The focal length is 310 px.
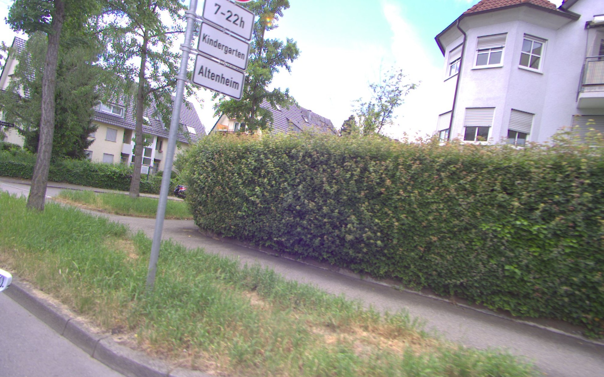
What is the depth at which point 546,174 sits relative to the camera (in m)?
4.42

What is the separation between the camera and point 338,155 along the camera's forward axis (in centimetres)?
600

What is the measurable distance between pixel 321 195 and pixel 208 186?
3303mm

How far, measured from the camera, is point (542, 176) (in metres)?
4.36

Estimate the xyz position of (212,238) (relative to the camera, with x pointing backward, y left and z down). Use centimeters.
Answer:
(-814, 238, 106)

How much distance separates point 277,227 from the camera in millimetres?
6598

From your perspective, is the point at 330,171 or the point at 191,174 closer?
the point at 330,171

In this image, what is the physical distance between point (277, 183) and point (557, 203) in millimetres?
4720

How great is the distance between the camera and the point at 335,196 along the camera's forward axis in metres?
5.90

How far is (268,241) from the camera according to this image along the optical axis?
22.9 ft

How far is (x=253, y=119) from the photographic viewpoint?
16.0 m

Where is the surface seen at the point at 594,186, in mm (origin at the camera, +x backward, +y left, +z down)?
(-4155, -3890, -136)

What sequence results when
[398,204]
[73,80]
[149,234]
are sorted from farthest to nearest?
[73,80], [149,234], [398,204]

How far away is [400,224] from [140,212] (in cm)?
930

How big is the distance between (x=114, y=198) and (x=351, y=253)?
384 inches

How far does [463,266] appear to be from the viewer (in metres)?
4.89

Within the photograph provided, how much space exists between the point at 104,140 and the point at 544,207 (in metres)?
39.3

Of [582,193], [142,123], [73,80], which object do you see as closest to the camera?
[582,193]

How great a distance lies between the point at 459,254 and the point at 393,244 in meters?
1.03

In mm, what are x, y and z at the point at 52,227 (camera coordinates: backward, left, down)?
(-4870, 3931, 456)

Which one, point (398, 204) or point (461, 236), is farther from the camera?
point (398, 204)

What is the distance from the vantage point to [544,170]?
14.5ft

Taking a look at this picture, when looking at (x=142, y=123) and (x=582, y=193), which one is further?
(x=142, y=123)
